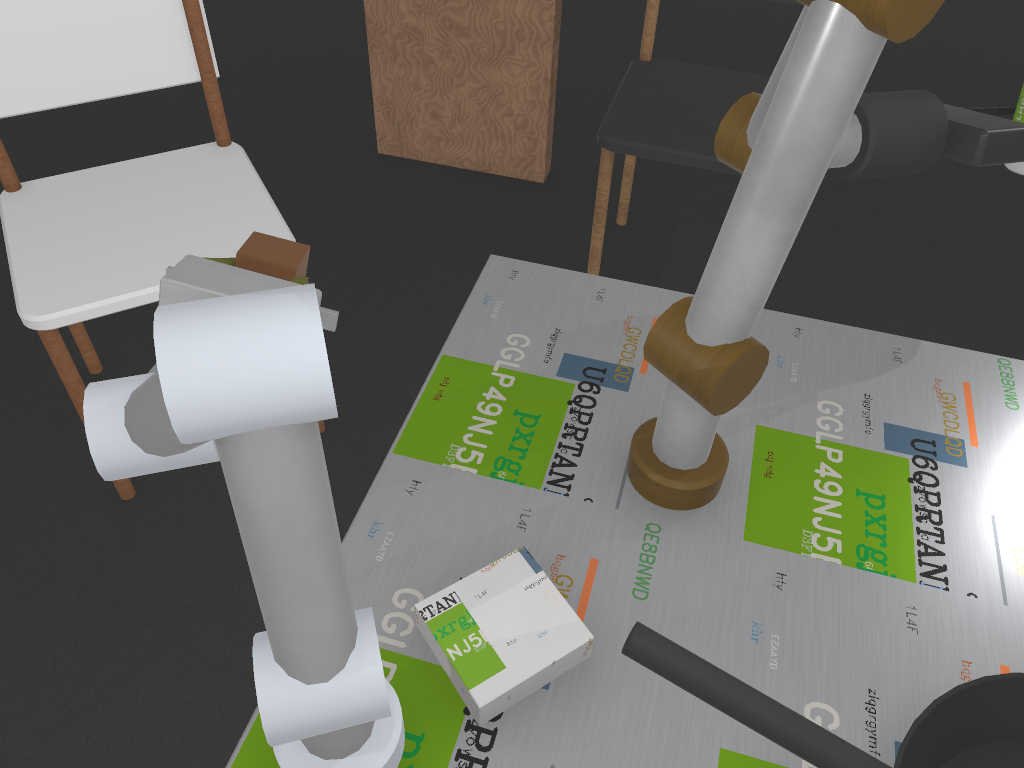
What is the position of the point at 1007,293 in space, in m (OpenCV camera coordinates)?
(1.261, -0.230, 2.125)

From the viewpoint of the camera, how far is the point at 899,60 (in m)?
3.084

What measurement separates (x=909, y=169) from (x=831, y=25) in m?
0.300

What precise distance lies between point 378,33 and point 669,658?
6.927 ft

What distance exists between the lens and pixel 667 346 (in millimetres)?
584

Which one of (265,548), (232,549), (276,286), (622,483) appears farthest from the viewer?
(232,549)

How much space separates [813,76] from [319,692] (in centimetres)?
42.4

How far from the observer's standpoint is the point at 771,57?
3.070 m

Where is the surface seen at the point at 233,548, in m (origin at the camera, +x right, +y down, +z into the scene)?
(-0.509, 0.301, 1.528)

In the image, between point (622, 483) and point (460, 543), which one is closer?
point (460, 543)

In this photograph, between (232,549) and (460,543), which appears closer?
(460,543)

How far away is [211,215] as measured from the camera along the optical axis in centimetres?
147.0

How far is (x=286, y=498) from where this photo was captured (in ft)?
1.223

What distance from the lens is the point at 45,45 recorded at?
54.68 inches

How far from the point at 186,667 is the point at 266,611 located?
109.5cm

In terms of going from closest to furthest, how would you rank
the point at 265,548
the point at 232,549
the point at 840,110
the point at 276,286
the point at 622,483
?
1. the point at 265,548
2. the point at 840,110
3. the point at 276,286
4. the point at 622,483
5. the point at 232,549

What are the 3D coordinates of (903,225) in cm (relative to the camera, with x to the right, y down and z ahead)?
(109.0, -44.1, 232.7)

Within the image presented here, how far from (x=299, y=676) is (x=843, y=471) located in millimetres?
480

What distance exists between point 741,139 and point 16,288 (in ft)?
3.828

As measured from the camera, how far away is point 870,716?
1.821 feet

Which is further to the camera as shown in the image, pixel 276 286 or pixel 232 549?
pixel 232 549

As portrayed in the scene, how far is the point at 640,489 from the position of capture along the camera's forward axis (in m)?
0.670

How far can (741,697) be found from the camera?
0.498 meters
